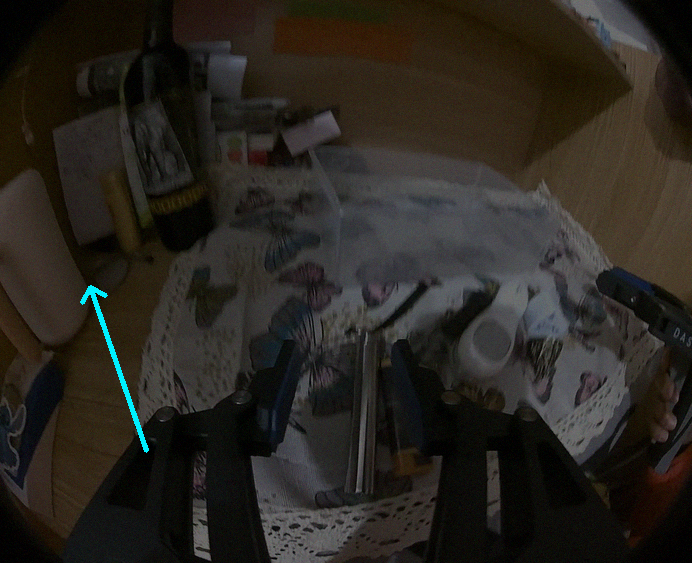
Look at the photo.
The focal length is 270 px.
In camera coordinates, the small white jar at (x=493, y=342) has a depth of 15.4 cm.
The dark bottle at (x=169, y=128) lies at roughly 16.2 cm from the camera.
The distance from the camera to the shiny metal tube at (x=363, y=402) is 14.1 cm.
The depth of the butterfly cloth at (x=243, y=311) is 18.6 cm.
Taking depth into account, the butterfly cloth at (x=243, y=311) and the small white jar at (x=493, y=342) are 17.8 cm apart.
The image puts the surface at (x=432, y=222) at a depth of 18.8 cm.
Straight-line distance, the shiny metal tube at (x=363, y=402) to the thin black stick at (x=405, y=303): 9.6 cm.
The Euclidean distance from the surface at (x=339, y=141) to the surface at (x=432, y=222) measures 27.5 cm.
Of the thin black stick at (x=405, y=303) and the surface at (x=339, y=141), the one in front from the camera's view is the thin black stick at (x=405, y=303).
